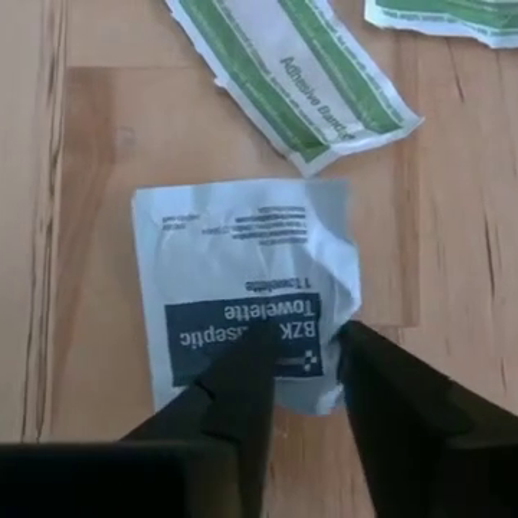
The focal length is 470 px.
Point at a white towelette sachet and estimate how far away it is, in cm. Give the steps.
Position in the image: (236, 288)
Edges: (142, 308), (360, 290)
Size in the image = sqrt((360 - 142)^2 + (308 - 290)^2) = 219 px
Physical size ≈ 3.8 cm
Distance from the camera = focal length * physical size / size in the image = 470 * 3.8 / 219 = 8.2 cm
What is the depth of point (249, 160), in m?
0.083
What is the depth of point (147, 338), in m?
0.083
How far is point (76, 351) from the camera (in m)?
0.083
